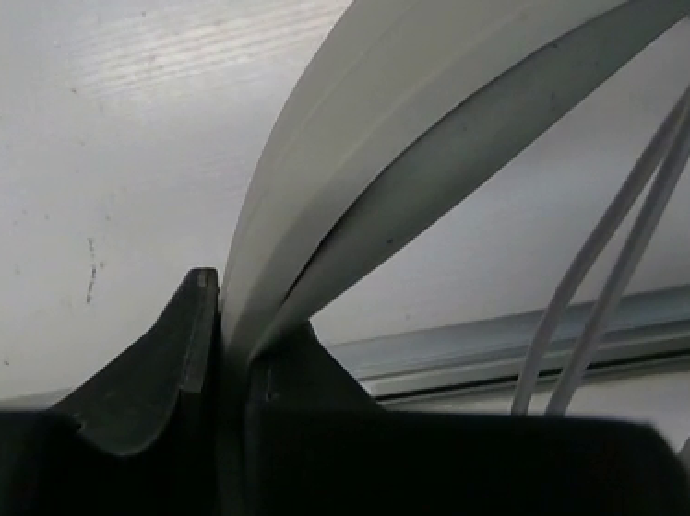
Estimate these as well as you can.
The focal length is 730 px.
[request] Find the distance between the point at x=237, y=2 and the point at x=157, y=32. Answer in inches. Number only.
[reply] 1.8
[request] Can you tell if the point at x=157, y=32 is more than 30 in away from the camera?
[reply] no
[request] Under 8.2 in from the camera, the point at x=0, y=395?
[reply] no
